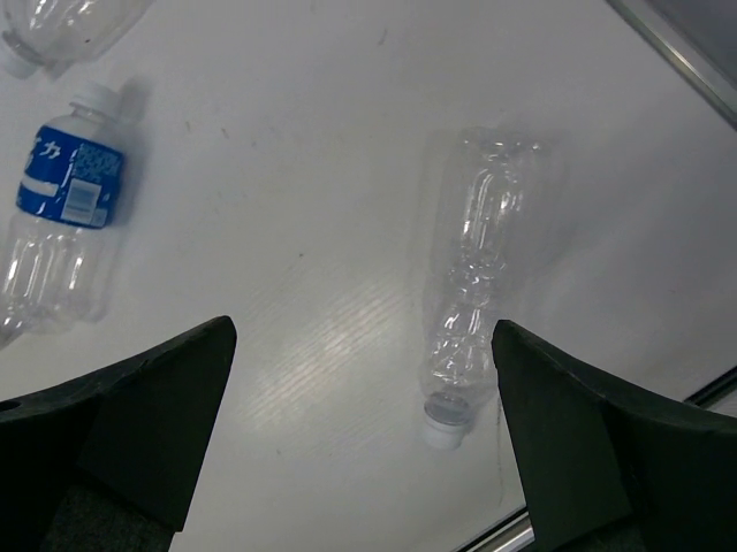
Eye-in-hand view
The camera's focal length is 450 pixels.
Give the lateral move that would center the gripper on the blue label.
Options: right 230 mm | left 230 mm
left 230 mm
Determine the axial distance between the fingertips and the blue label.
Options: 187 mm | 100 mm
187 mm
